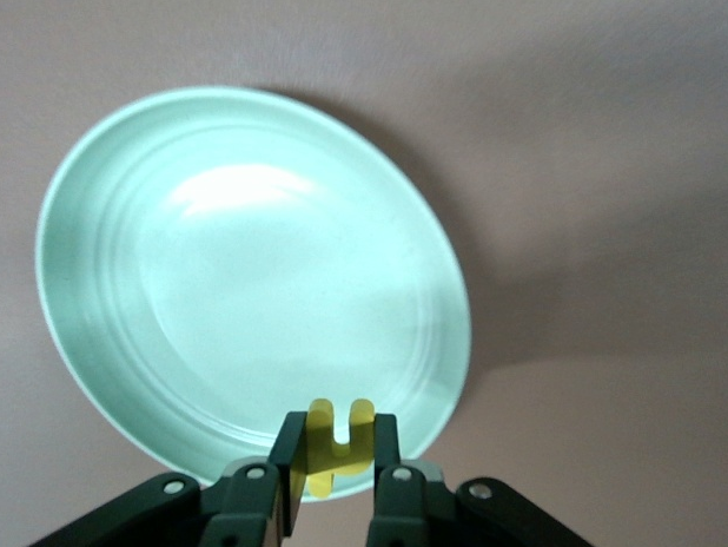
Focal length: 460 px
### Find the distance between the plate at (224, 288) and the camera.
223 mm

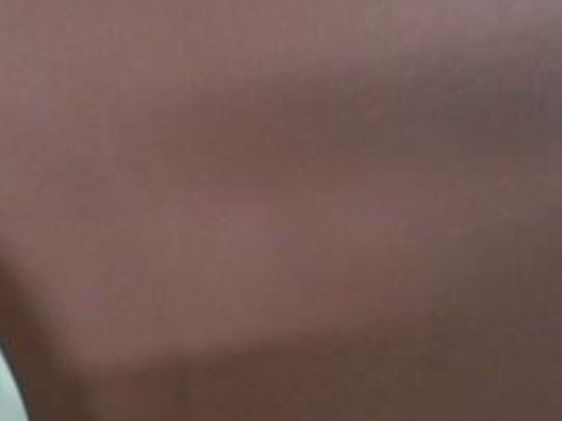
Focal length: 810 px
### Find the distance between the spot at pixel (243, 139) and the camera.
234 mm

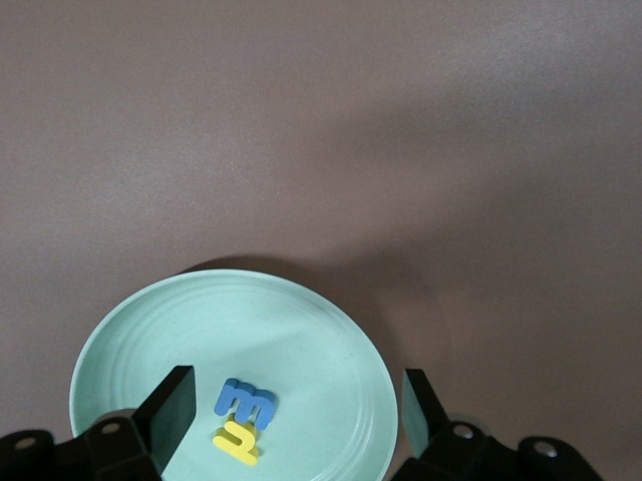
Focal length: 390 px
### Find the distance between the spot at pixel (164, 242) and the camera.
237 mm

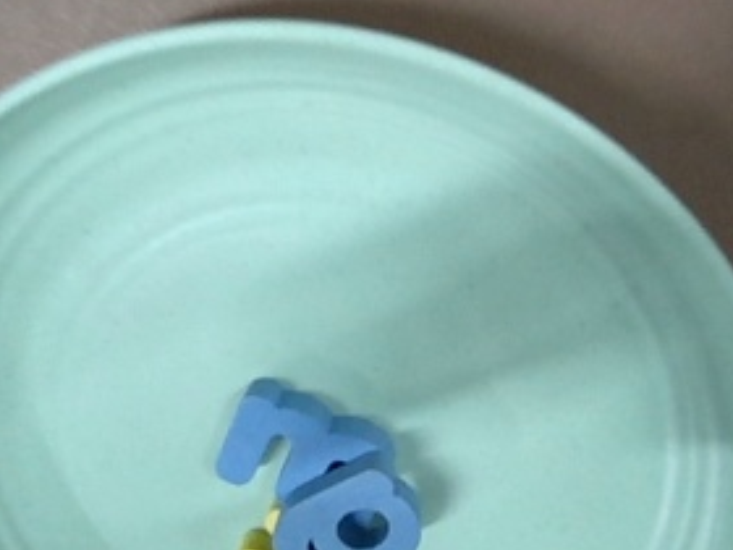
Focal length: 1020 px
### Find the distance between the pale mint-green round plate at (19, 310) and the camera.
224 mm

